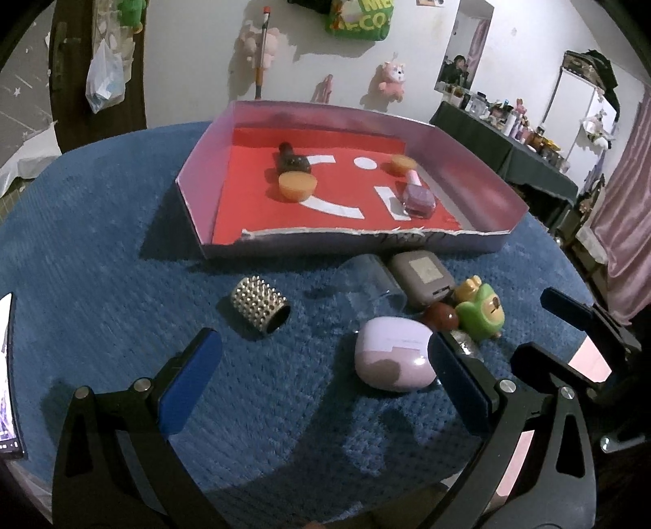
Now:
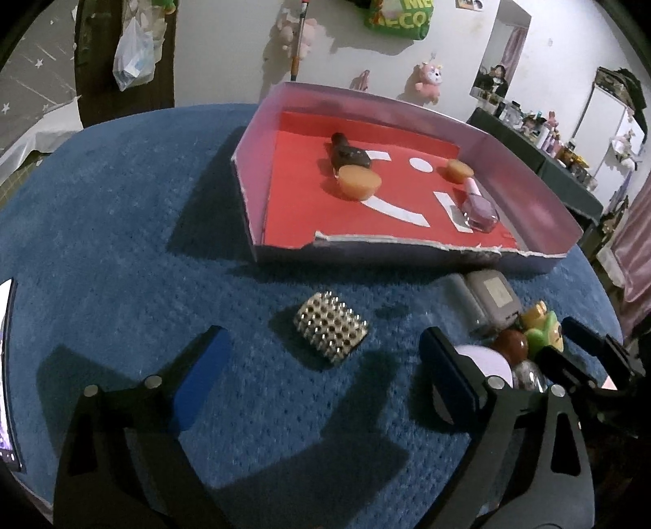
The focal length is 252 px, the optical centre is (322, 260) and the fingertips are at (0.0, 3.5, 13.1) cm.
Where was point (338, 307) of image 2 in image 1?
[262, 287]
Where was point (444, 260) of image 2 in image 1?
[370, 245]
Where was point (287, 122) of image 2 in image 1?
[239, 138]
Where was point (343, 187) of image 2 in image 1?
[283, 191]
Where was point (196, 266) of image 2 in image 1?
[161, 267]
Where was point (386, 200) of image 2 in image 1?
[324, 199]
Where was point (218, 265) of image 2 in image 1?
[178, 265]
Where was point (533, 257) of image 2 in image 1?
[465, 235]
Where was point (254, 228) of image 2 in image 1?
[203, 233]
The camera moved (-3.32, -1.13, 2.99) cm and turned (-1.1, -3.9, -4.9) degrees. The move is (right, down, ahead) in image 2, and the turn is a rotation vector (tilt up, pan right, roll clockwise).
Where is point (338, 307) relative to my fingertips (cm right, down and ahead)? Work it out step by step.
Same point in image 1: (262, 287)
Lens distortion: small
Without the rotation = (262, 287) rotated by (1.1, 3.9, 4.9) degrees = (278, 277)
Parallax in x = 278 - 338 = -60 px
Pixels from centre = 278 - 322 = -44 px
Depth = (focal length × move right - pixels from centre × move ahead) / parallax = (252 × (-3.32) - (-44) × 2.99) / (-60) = (-836.64 - (-131.56)) / (-60) = -705.08 / (-60) = 11.8 cm
Right of the camera = (x - centre x) × depth / focal length = (338 - 322) × 11.8 / 252 = 0.7 cm
Down from the camera = (y - centre y) × depth / focal length = (307 - 260) × 11.8 / 252 = 2.2 cm
From the fingertips = (right, down, depth) - fingertips = (0.7, 2.2, 11.8) - (0.0, 3.5, 13.1) = (0.7, -1.3, -1.3) cm
If I closed now, would that point be between the fingertips? maybe
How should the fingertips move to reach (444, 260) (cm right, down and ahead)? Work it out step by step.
Same point in image 1: (370, 245)
Lens distortion: too large to triangulate
Depth by eye ≈ 14.5 cm
Right of the camera ≈ 7.7 cm
Down from the camera ≈ 0.0 cm
From the fingertips = (right, down, depth) - fingertips = (7.7, 0.0, 14.5) - (0.0, 3.5, 13.1) = (7.7, -3.5, 1.4) cm
If I closed now, would that point be between the fingertips? no
